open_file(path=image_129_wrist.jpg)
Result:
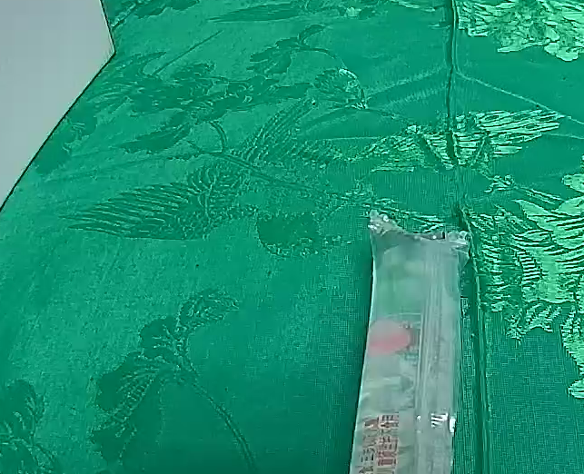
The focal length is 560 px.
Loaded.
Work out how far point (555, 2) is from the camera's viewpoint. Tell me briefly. Its depth is about 29.6 centimeters.
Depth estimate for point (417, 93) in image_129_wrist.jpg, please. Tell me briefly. It's roughly 22.7 centimeters from the lens.
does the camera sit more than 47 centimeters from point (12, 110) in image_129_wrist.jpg Nope
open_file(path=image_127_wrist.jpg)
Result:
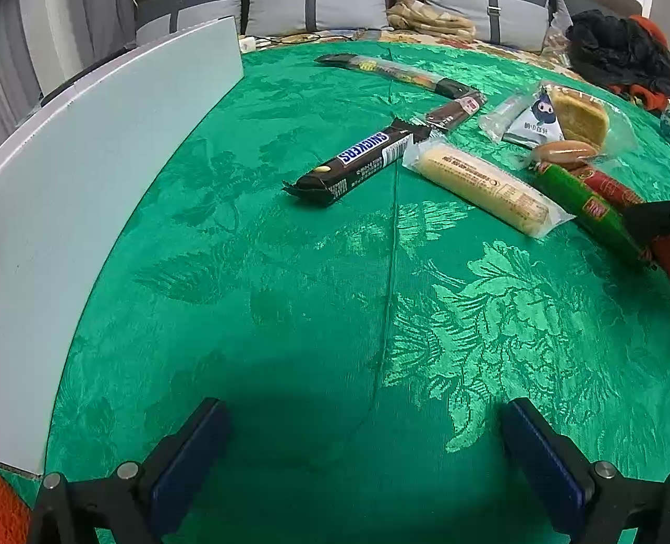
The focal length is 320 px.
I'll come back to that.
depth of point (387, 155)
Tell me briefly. Point (387, 155) sits about 19.2 centimeters away.
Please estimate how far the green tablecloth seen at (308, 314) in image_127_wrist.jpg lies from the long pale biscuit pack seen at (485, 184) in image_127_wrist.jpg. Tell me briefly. approx 11.8 centimeters
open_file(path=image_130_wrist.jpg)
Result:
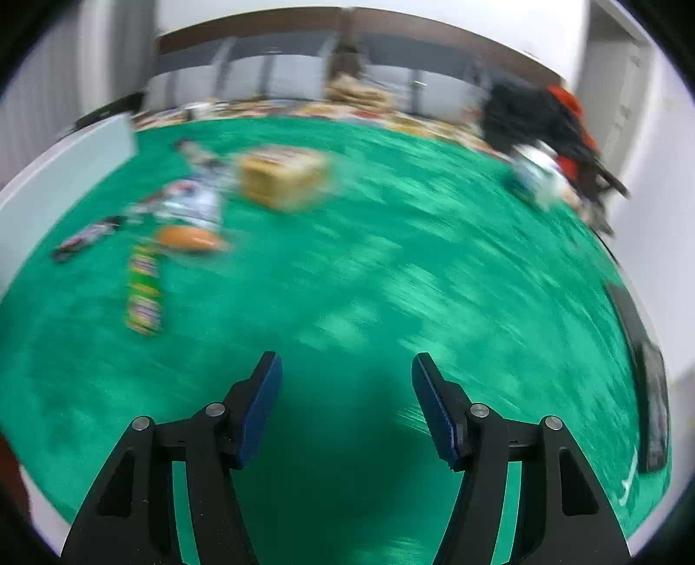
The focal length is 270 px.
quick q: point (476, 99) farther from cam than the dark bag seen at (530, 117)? Yep
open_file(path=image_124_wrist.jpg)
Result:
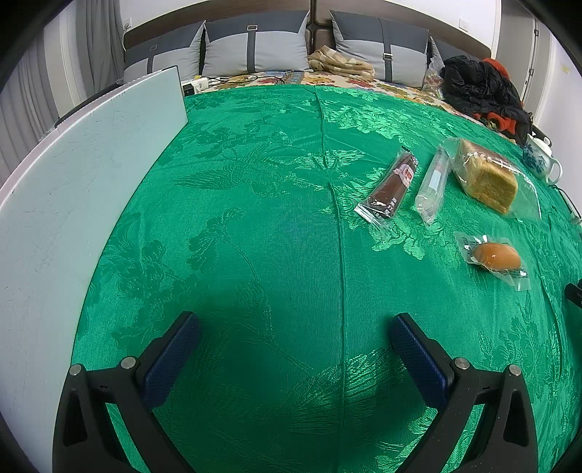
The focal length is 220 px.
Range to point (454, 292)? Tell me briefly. Around 11.9 centimeters.
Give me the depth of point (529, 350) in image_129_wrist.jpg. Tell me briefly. It's about 12.6 centimeters away.
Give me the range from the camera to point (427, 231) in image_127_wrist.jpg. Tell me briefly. Roughly 15.9 centimeters.
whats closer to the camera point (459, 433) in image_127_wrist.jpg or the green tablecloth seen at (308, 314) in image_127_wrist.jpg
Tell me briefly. The nearer one is point (459, 433) in image_127_wrist.jpg.
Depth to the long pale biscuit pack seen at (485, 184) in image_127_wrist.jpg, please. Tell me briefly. I'd estimate 15.9 centimeters.
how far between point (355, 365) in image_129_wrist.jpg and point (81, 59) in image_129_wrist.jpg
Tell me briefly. approx 25.6 centimeters
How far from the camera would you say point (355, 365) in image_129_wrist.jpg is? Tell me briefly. It's 13.3 centimeters away.
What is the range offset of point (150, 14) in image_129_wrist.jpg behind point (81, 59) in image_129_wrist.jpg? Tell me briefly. 8.7 centimeters.
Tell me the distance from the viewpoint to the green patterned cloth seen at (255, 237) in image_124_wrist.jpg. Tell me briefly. The green patterned cloth seen at (255, 237) in image_124_wrist.jpg sits about 14.6 centimeters away.
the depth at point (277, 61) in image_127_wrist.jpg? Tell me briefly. Roughly 42.6 centimeters.
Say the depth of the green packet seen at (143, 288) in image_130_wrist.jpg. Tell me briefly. About 14.4 centimeters.
